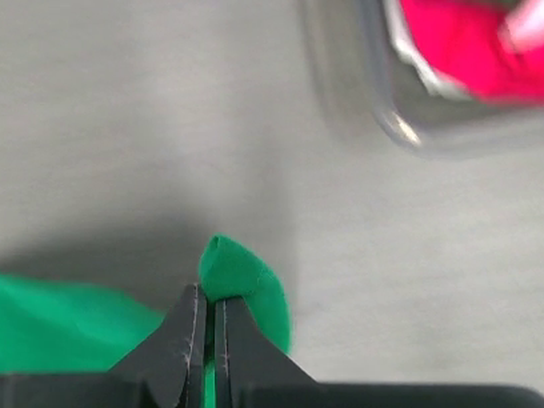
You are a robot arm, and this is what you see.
Camera-to-point at (480,4) range?
=> 35 cm
Looking at this photo, what's the depth of the point at (324,190)?
=> 40 cm
From the viewpoint of this shot, is the point at (403,292) under 90 cm away? (Y/N)
=> Y
